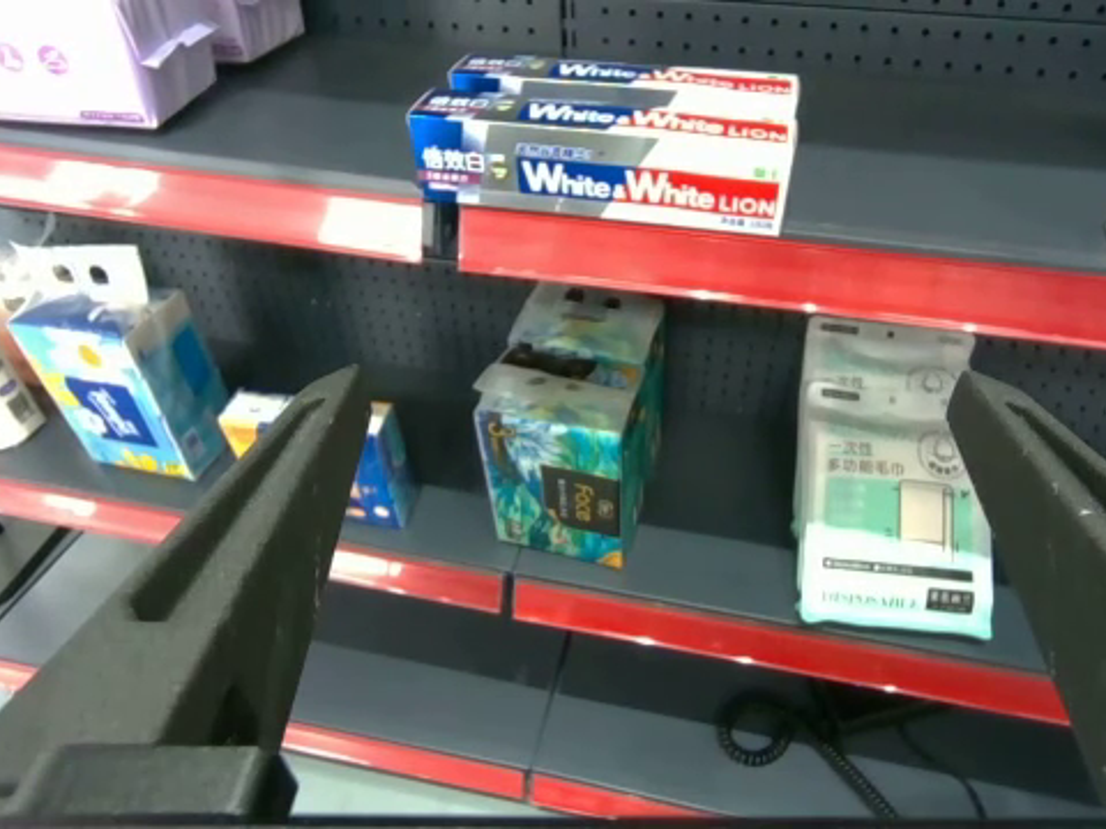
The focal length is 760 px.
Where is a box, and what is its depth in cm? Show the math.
Location: (118, 358)
Endpoints: (85, 295), (194, 477)
Apparent size = √((194 − 85)² + (477 − 295)²) = 212 px
Actual size ≈ 20.2 cm
Depth = focal length × actual size ÷ apparent size = 760 × 20.2 ÷ 212 = 72.4 cm
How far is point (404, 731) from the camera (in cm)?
95.7
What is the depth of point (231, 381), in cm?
95.1
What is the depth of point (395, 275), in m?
0.87
